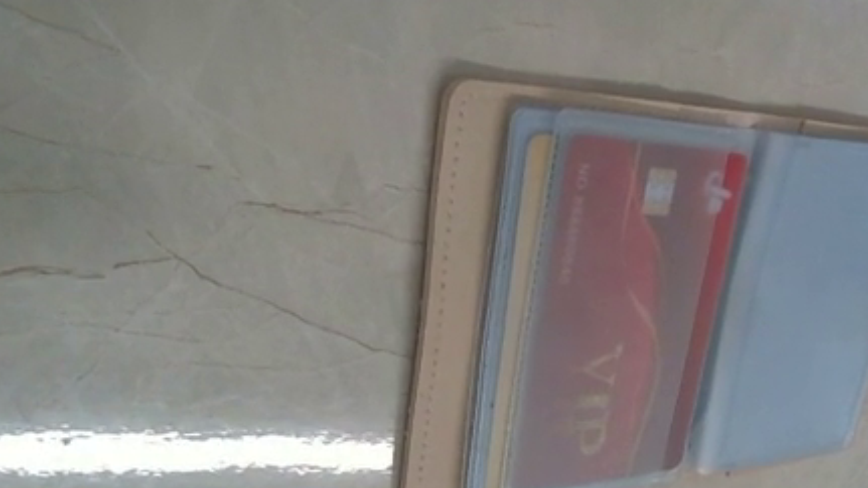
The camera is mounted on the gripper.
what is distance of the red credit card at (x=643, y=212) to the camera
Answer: 7.2 inches.
